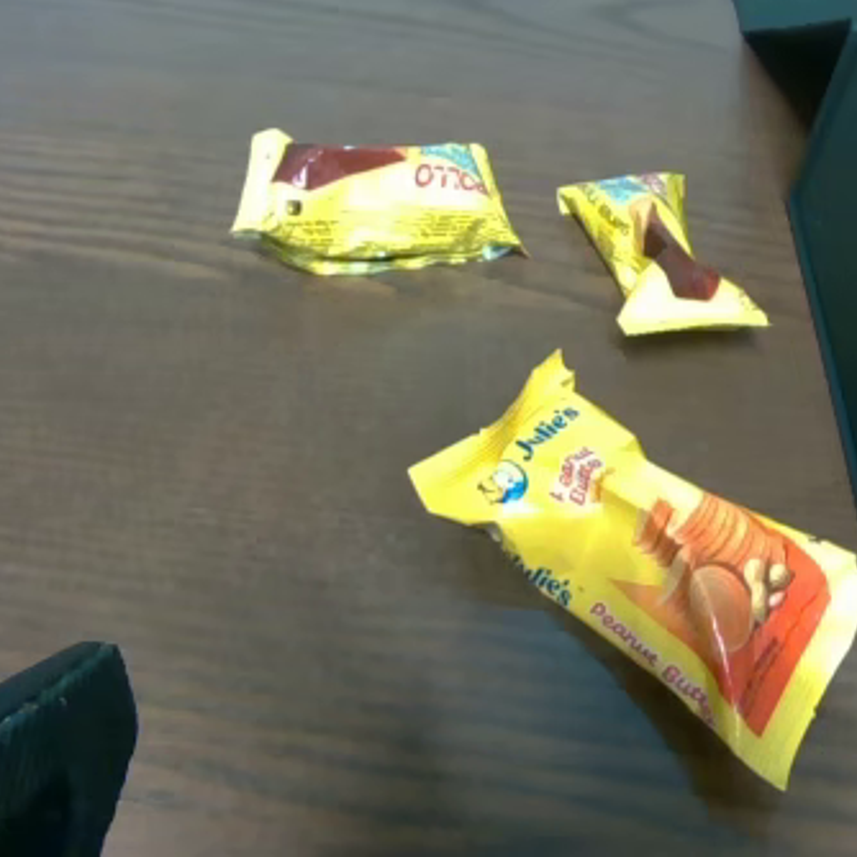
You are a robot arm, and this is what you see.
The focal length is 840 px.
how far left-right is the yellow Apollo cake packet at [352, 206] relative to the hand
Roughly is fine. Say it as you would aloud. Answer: left by two inches
